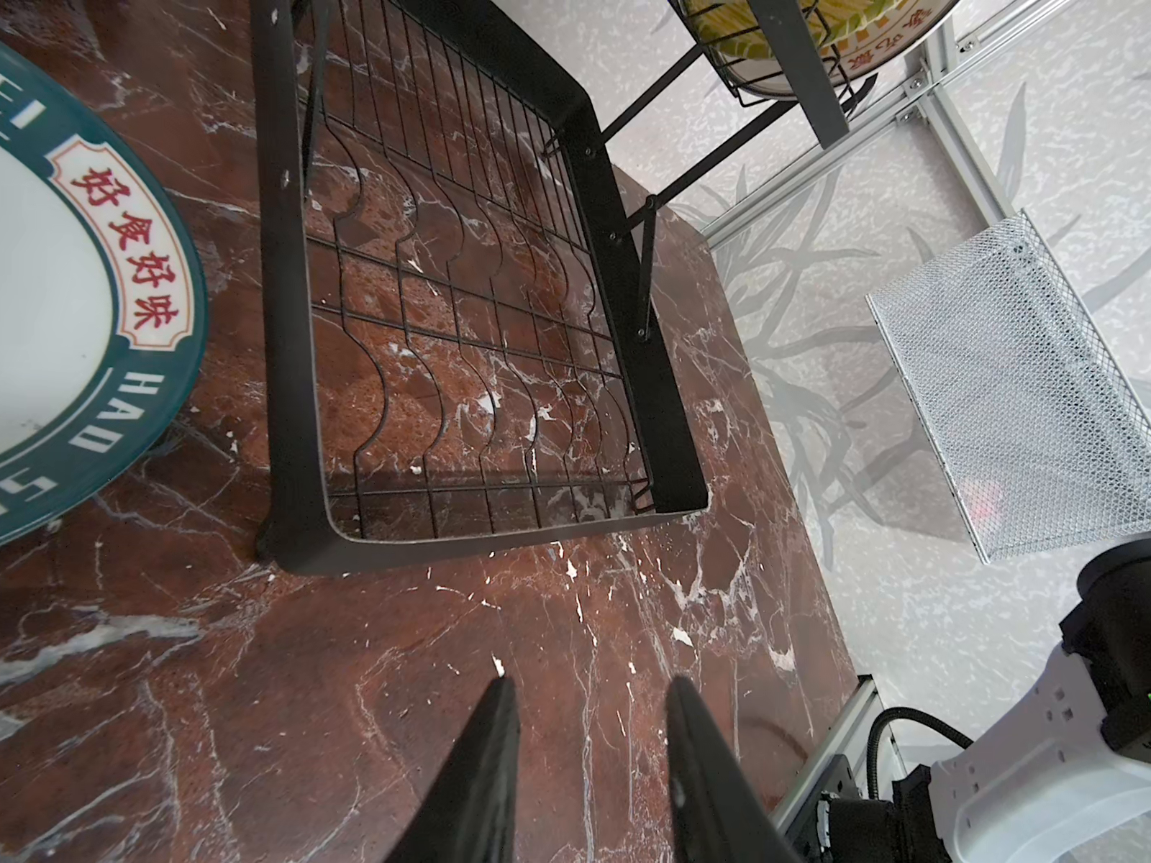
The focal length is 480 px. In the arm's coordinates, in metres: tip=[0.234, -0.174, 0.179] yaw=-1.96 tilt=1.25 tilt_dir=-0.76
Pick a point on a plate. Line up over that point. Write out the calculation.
Plate: at (57, 277)
Where the gripper would land: (274, 747)
Gap right in the picture ~ -0.130 m
Gap up in the picture ~ 0.137 m
Picture right, in the arm's axes = (cos(yaw), sin(yaw)) = (cos(-1.96), sin(-1.96)) = (-0.379, -0.925)
Picture up, in the arm's axes = (-sin(yaw), cos(yaw)) = (0.925, -0.379)
Move = gap right * picture right + gap up * picture up = -0.130 * (-0.379, -0.925) + 0.137 * (0.925, -0.379) = (0.176, 0.068) m
Goal = tip + move = (0.234, -0.174) + (0.176, 0.068) = (0.410, -0.106) m
Distance to move = sqrt(0.176**2 + 0.068**2) = 0.189 m
Already lined up (within 0.02 m)? 0.189 >= 0.02, so no
